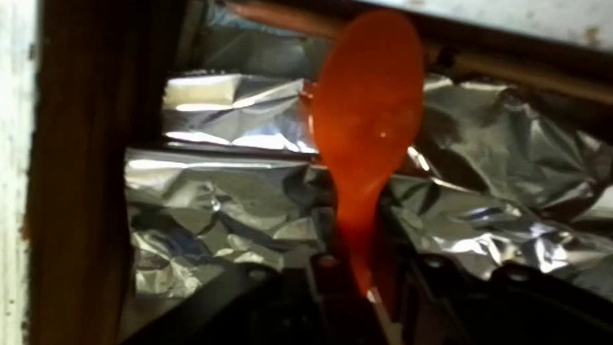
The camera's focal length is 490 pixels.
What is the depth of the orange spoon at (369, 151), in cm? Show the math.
Physical size ≈ 2.8 cm
Edges: (311, 134), (402, 161)
Size in pixels = √((402 − 311)² + (161 − 134)²) = 95 px
Depth = focal length × physical size ÷ size in pixels = 490 × 2.8 ÷ 95 = 14.4 cm
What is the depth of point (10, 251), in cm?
12.0
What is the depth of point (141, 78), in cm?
17.4
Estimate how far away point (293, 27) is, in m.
0.164
